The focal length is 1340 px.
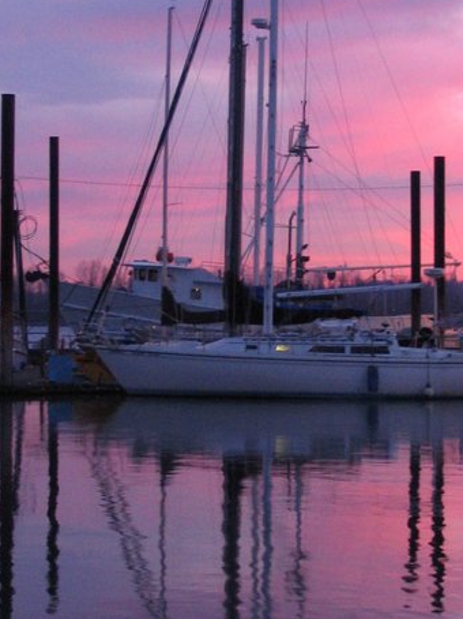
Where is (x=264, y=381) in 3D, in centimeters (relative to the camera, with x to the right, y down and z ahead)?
(101, 217, 4063)

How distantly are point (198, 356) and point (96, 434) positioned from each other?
11.8m

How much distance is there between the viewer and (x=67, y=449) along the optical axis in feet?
84.3

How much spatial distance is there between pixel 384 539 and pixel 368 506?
2688mm

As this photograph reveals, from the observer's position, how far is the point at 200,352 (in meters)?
40.8

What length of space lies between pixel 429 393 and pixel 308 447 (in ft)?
53.0

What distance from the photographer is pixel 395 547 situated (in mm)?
14710

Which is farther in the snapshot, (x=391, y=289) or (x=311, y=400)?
(x=391, y=289)

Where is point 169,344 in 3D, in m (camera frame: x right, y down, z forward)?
(-1.93, 1.09, 41.84)

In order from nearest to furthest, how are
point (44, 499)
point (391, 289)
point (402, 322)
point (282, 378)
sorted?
point (44, 499), point (282, 378), point (391, 289), point (402, 322)

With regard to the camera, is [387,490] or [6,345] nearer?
[387,490]

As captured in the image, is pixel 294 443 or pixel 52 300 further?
pixel 52 300

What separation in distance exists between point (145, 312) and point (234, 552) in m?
47.8

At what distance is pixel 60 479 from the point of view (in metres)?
20.9

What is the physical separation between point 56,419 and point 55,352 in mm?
12204

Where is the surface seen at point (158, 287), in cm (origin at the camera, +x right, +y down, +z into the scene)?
(-329, -102, 6055)

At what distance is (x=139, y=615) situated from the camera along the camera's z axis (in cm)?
1144

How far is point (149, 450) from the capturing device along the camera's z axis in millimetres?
25673

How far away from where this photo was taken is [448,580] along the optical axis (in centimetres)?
1298

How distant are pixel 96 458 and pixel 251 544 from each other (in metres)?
9.51

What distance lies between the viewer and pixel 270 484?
20372mm

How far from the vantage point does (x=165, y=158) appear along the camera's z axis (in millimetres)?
48401

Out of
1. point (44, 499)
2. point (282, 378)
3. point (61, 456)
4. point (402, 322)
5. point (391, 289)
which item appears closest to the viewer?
point (44, 499)
